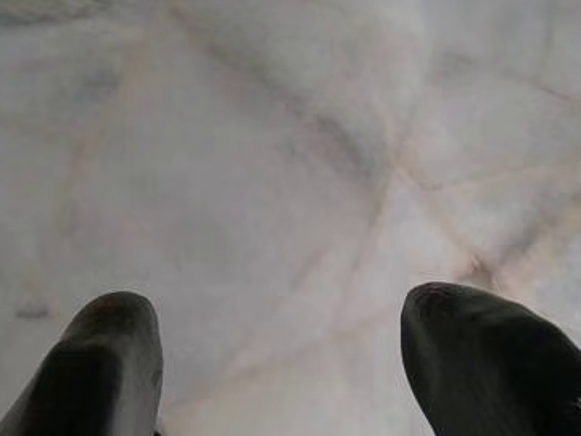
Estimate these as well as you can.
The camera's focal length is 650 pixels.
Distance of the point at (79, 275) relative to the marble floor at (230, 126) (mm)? They're about 228 mm apart.
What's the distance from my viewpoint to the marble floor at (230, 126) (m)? I'd say 0.708 m.
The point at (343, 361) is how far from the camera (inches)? Roughly 26.0 in from the viewpoint.
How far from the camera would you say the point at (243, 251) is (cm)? I'd estimate 67.7 cm.
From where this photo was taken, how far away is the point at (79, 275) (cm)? The point at (79, 275) sits about 65.2 cm away.
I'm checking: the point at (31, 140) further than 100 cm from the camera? no
